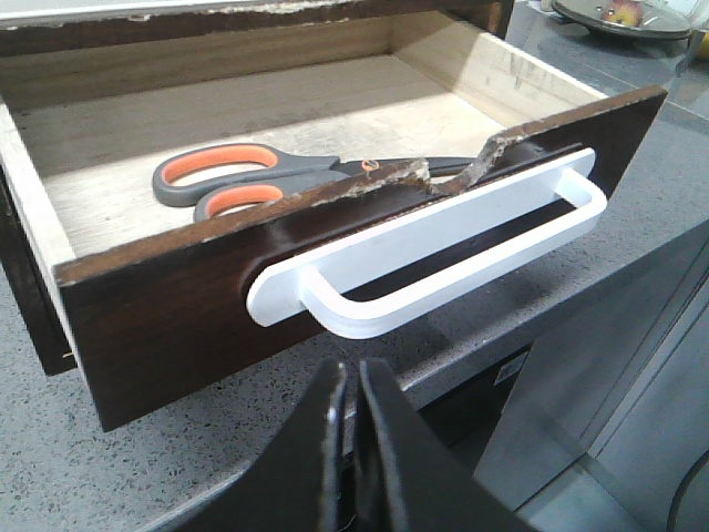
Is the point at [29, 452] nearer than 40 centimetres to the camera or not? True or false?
True.
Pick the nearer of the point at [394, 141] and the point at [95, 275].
point at [95, 275]
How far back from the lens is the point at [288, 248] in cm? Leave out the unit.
19.6
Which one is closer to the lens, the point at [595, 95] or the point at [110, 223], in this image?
point at [110, 223]
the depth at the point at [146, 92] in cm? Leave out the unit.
37.5
